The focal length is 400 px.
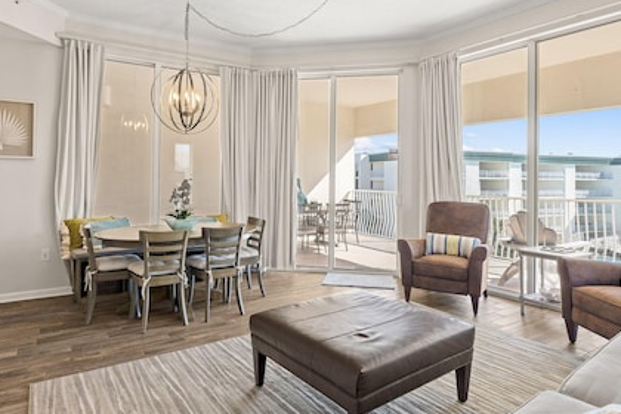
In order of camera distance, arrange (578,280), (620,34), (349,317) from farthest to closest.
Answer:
1. (620,34)
2. (578,280)
3. (349,317)

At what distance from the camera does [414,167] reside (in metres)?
5.21

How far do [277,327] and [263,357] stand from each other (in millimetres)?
353

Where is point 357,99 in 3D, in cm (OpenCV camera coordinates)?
(67, -158, 582)

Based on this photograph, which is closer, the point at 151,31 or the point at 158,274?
the point at 158,274

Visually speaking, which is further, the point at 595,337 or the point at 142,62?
the point at 142,62

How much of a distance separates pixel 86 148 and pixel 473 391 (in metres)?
4.26

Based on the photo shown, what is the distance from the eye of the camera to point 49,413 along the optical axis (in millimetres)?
2118

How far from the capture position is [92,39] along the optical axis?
4.35 m

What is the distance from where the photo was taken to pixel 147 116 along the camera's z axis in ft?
16.0

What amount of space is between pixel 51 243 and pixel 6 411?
2516 mm

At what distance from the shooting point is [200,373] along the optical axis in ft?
8.46

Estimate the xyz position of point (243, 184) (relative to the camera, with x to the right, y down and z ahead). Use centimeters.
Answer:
(-91, -32, 538)

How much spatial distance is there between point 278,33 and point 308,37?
1.37 feet

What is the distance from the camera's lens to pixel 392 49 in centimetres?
522

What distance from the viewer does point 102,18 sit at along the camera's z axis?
4.34m

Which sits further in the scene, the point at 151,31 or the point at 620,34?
the point at 151,31

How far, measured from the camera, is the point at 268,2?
13.1 feet

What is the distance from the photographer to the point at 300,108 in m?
5.75

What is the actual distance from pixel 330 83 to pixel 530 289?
11.5 feet

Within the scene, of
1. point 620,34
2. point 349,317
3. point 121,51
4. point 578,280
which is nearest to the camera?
point 349,317

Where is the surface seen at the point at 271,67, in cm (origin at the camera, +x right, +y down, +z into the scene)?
(-55, -194, 546)

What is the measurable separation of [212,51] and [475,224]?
12.7 ft
